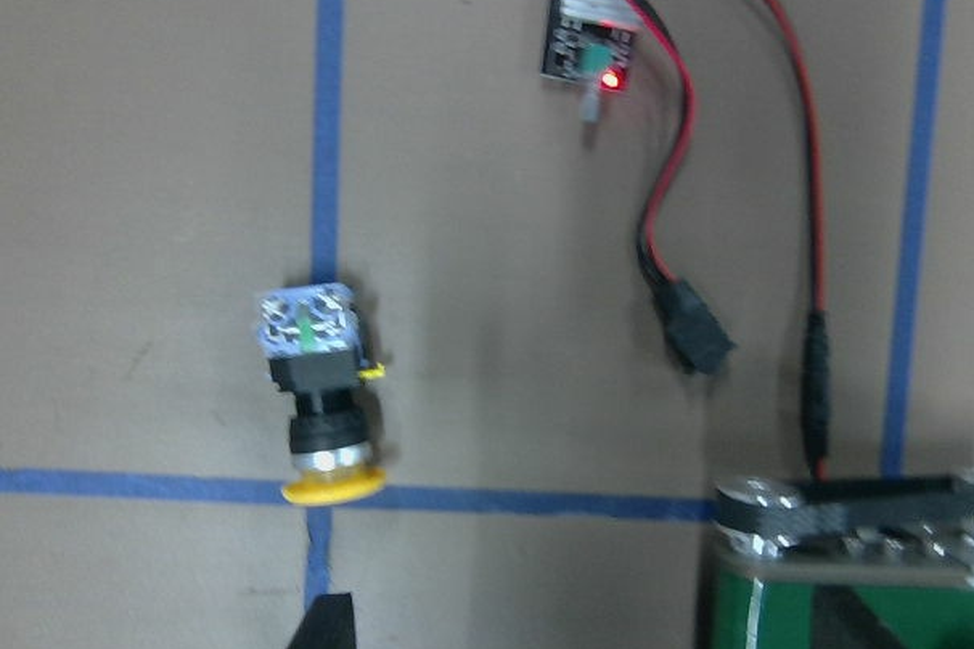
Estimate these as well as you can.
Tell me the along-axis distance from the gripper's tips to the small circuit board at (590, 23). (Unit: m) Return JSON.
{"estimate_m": 0.145}
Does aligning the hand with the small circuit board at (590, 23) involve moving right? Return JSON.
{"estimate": true}
